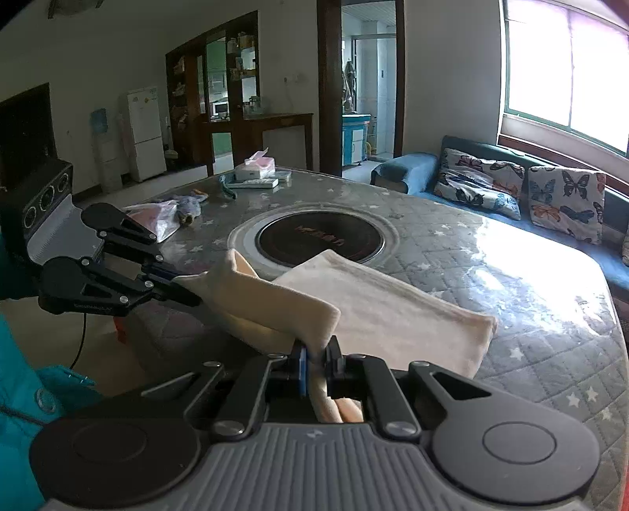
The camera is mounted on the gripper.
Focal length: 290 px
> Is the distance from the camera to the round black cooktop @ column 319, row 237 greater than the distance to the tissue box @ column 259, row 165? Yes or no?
No.
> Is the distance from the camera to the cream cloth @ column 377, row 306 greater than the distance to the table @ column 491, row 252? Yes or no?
No.
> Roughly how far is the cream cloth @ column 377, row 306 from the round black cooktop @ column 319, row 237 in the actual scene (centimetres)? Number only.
22.1
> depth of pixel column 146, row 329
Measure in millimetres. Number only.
330
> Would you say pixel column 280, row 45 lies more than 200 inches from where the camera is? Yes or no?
No.
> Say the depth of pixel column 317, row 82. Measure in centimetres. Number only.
238.4
